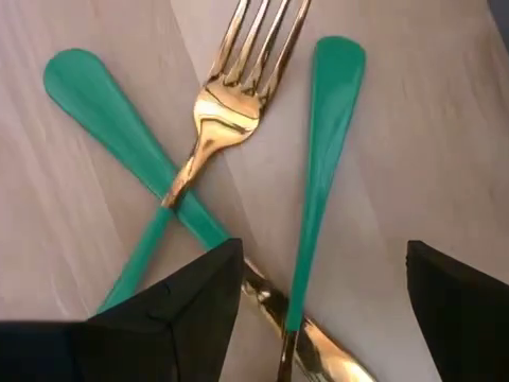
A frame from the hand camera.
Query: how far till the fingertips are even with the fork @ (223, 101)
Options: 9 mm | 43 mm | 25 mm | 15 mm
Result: 43 mm
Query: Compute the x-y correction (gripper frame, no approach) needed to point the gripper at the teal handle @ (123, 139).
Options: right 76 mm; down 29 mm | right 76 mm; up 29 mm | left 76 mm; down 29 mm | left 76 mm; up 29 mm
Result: left 76 mm; up 29 mm
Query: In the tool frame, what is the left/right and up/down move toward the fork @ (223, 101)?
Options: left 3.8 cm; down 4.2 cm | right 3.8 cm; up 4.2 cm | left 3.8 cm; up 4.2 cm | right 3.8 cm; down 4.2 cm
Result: left 3.8 cm; up 4.2 cm
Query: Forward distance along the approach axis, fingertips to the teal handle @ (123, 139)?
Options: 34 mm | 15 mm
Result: 34 mm
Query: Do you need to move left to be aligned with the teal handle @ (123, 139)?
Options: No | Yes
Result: Yes
